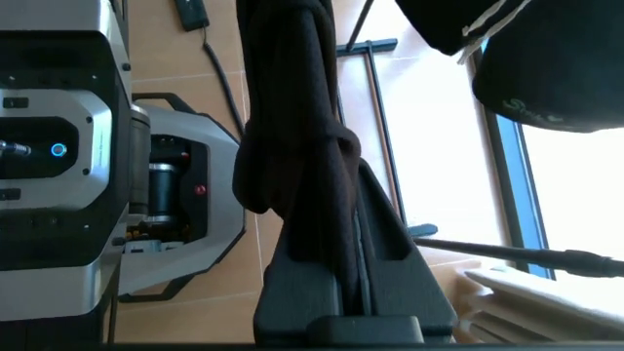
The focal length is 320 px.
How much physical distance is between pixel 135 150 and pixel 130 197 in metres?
0.07

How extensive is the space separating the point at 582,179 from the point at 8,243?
150.9 centimetres

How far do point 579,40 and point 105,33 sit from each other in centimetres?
60.3

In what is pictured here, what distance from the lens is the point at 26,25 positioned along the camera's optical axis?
1.149 feet

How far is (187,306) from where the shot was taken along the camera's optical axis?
109.0 cm

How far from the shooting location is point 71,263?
0.32 meters

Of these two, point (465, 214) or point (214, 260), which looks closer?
point (214, 260)

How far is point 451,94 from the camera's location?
1289mm

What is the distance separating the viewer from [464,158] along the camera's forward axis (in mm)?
1255

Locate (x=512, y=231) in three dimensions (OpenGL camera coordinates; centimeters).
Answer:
(78.7, -21.7, -122.8)

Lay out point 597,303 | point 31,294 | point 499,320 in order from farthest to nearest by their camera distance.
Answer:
1. point 499,320
2. point 597,303
3. point 31,294

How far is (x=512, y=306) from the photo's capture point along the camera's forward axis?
96.6cm

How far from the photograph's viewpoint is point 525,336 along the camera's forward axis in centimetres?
90.6

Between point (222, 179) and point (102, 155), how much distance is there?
1.754ft

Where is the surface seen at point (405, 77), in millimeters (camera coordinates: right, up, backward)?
(377, 405, -1277)

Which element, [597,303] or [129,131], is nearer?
[129,131]

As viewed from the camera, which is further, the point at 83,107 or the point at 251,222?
the point at 251,222

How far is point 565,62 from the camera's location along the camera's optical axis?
1.447 ft

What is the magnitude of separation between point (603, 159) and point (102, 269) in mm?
1415

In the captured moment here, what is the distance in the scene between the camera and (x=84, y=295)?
1.031ft

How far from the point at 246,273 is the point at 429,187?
0.77 m

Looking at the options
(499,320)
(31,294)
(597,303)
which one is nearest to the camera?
(31,294)

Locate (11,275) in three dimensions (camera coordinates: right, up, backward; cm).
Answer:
(-30.6, -10.0, -31.1)
